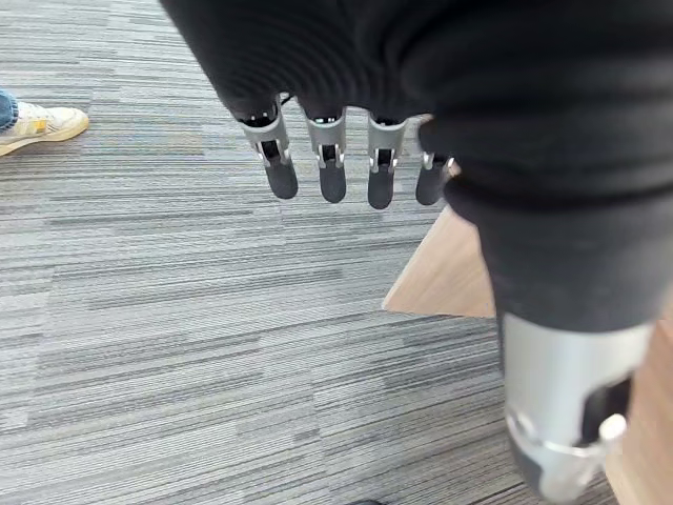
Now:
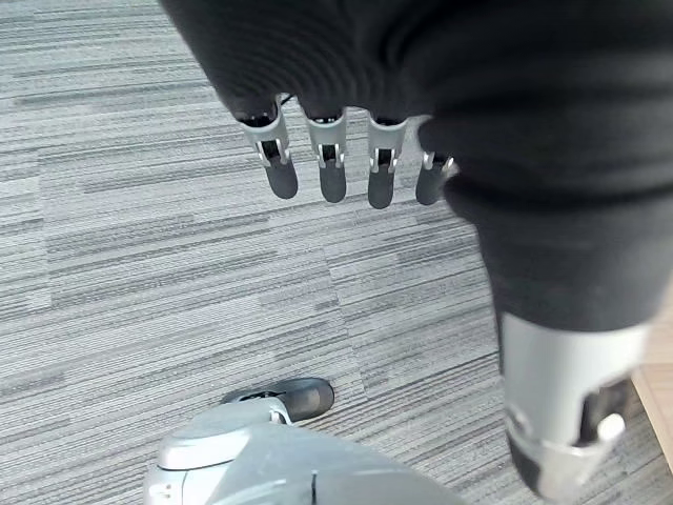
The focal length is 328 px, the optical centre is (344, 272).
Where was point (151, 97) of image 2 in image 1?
[167, 225]
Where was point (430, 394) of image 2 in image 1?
out of view
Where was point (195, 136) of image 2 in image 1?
[200, 260]
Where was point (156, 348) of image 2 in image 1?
[120, 481]
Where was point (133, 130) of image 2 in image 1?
[144, 254]
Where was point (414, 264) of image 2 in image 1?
[399, 392]
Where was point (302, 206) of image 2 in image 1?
[291, 328]
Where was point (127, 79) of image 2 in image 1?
[149, 210]
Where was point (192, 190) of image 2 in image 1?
[189, 310]
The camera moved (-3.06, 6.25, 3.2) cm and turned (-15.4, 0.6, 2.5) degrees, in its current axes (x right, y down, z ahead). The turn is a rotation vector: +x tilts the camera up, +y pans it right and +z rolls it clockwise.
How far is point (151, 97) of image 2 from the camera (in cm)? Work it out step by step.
In image 1: (167, 225)
Lens distortion: small
Without the rotation = (167, 225) rotated by (15.4, -0.6, -2.5) degrees = (145, 137)
Parallax in y = 137 − 97 = 40 px
Pixels from centre = 137 − 272 = -135 px
Depth = (focal length × move down − pixels from centre × move ahead) / parallax = (328 × 6.25 − (-135) × 3.2) / 40 = (2050 − (-432)) / 40 = 2482 / 40 = 62.0 cm
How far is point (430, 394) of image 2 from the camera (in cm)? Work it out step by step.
In image 1: out of view, so can't triangulate
Estimated depth ≈ 57.4 cm
